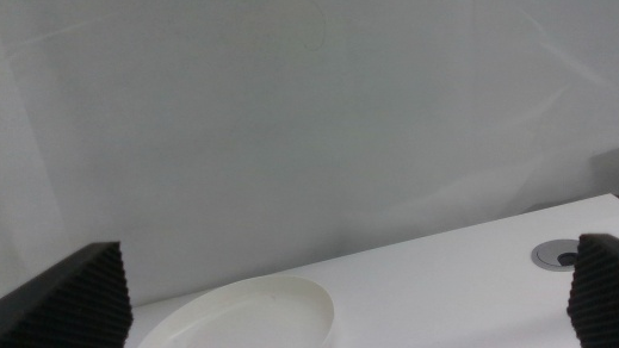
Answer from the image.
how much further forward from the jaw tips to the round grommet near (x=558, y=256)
about 34cm
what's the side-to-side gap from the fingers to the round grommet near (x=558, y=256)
21cm to the right
